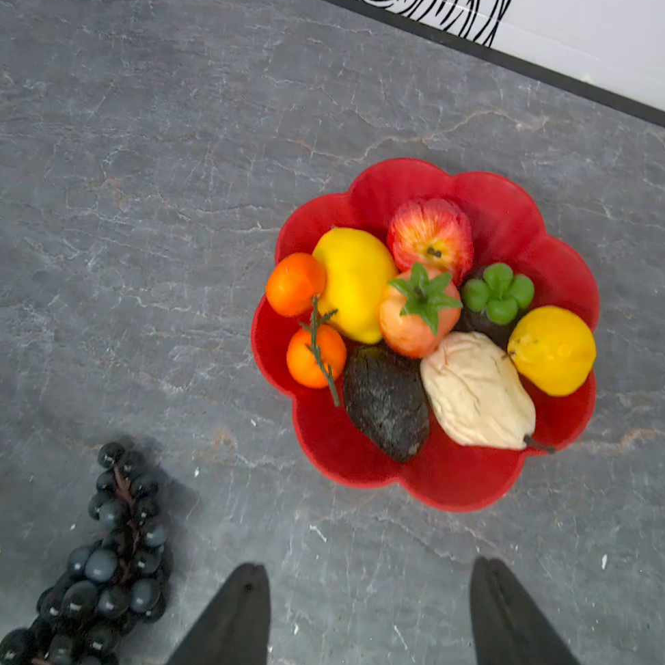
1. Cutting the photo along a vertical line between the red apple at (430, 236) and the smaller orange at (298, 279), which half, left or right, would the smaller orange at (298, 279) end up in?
left
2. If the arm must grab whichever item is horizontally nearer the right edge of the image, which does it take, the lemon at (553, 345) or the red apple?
the lemon
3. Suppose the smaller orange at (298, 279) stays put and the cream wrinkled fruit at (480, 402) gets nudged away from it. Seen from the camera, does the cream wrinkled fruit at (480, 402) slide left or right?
right
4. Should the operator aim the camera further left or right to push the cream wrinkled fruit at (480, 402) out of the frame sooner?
left
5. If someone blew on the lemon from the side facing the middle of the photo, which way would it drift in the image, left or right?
right
